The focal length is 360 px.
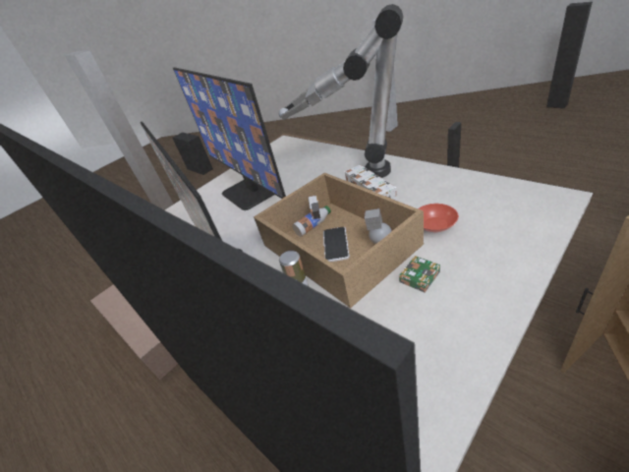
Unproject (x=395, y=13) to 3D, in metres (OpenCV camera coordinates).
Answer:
(0.225, -0.618, 0.987)

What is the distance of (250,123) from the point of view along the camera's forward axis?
1083 millimetres

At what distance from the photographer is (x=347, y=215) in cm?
119.6

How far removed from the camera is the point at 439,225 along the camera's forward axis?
1.063 meters

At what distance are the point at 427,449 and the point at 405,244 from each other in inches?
19.06

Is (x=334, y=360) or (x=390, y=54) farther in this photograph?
(x=390, y=54)

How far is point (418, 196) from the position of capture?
1206mm

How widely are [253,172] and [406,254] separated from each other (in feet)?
2.073

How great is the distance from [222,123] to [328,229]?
546 millimetres

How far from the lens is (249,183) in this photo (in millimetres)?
1416

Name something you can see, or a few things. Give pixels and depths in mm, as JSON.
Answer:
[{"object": "box", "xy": [420, 273], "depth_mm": 902}, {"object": "monitor", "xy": [233, 134], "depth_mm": 1240}, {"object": "block", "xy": [373, 219], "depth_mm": 990}, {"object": "phone", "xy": [335, 244], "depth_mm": 1084}]

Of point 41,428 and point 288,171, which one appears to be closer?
point 288,171

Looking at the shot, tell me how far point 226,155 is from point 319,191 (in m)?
0.456

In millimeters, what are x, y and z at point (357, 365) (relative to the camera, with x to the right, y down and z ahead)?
(26, 79, 218)

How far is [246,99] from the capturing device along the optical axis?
1.018 m

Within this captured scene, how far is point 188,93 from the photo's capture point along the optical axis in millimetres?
1394

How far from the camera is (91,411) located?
73.05 inches

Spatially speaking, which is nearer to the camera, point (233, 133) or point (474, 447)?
point (233, 133)
